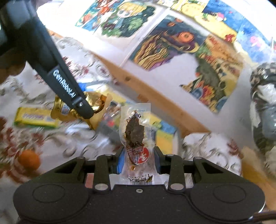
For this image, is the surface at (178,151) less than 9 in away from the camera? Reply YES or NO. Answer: NO
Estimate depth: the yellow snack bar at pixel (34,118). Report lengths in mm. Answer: 202 mm
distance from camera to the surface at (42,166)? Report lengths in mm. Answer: 159 mm
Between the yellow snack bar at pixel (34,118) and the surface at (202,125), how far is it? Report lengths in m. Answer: 0.572 m
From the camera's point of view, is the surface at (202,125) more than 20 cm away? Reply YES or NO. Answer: YES
